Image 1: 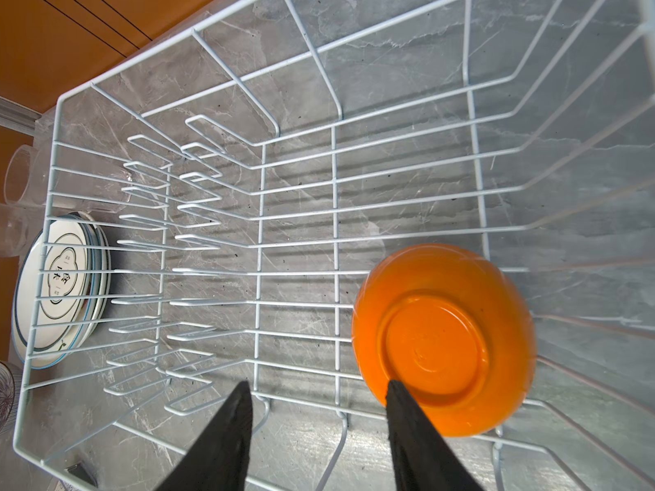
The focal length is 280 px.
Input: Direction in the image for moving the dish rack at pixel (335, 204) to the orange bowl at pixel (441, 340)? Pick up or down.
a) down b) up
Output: a
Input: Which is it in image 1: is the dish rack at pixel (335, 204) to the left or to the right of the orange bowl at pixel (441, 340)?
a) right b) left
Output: b
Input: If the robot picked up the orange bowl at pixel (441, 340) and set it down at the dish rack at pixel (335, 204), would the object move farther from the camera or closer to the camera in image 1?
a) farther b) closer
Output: a
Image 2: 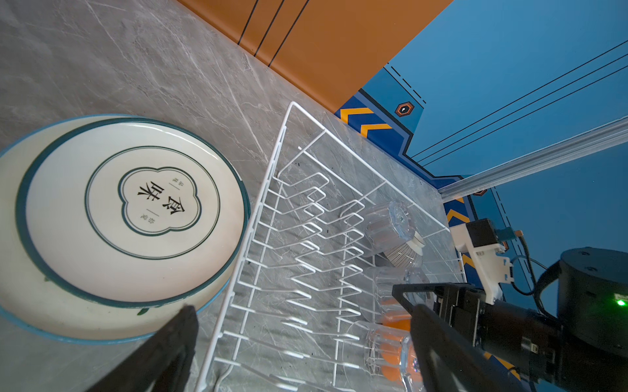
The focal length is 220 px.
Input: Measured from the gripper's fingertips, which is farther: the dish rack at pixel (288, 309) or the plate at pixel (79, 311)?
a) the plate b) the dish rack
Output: b
